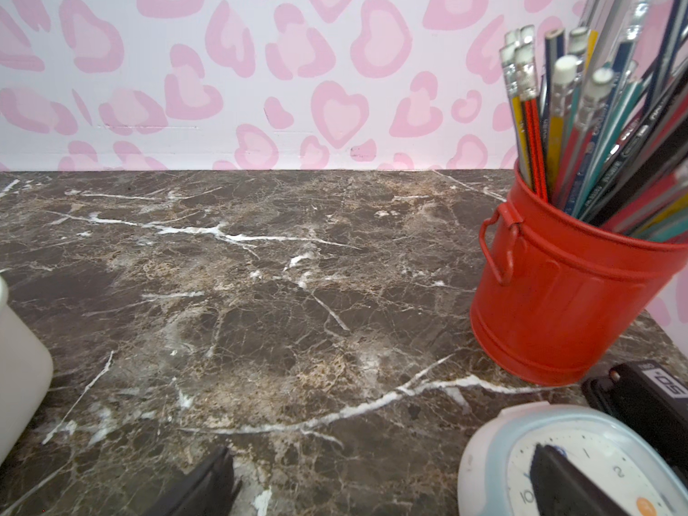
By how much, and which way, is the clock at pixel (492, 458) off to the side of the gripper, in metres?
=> right: 0.050 m
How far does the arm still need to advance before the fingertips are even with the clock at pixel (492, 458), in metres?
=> roughly 0.028 m
